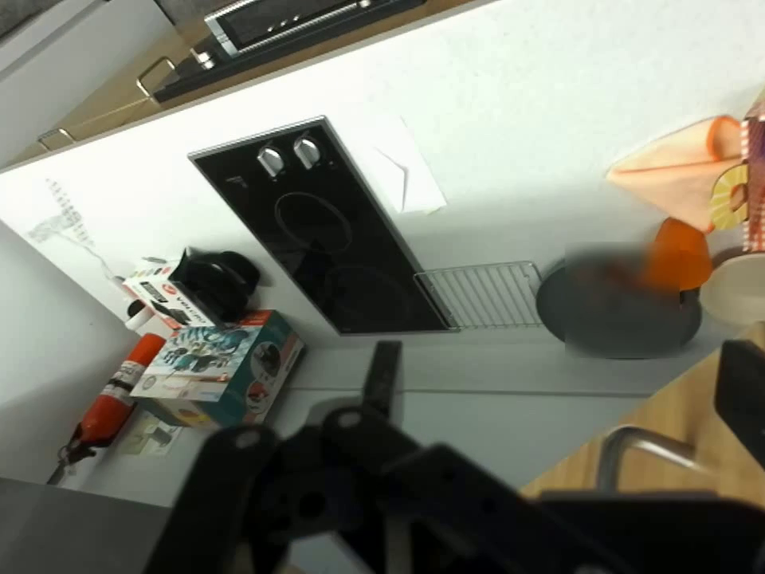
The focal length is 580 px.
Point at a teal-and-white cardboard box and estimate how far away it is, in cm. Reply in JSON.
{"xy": [218, 371], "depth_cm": 124.7}
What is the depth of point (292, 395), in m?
1.355
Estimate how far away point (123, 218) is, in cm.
122.4
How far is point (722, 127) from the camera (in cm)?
66.2
